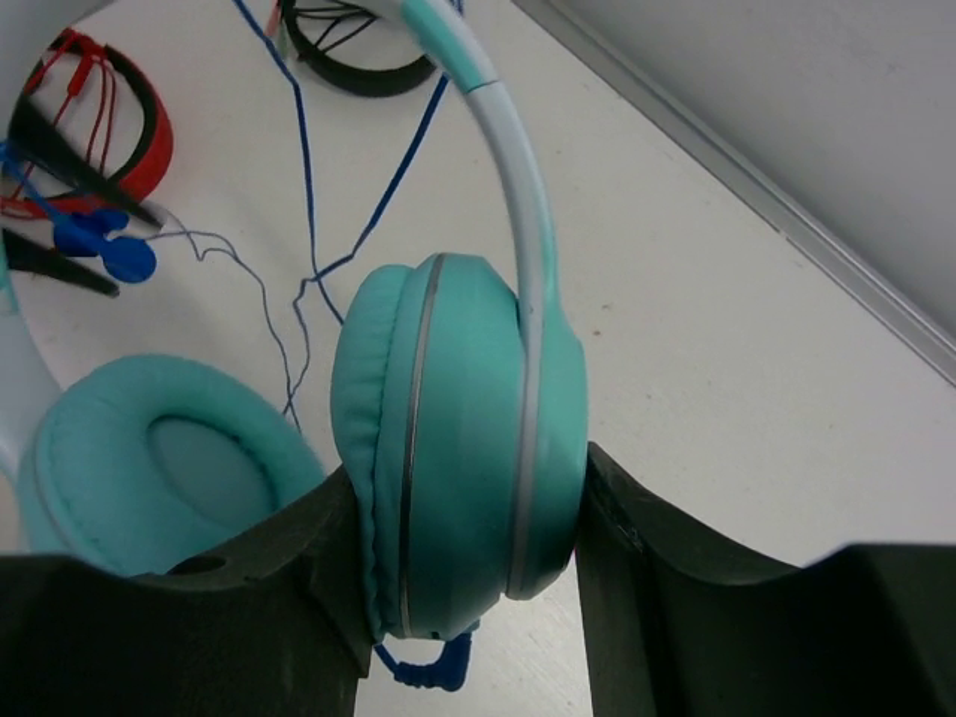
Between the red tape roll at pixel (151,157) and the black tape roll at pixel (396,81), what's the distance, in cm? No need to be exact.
23 centimetres
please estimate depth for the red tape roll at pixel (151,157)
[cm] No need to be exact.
50 centimetres
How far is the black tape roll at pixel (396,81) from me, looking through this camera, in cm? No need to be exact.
55 centimetres
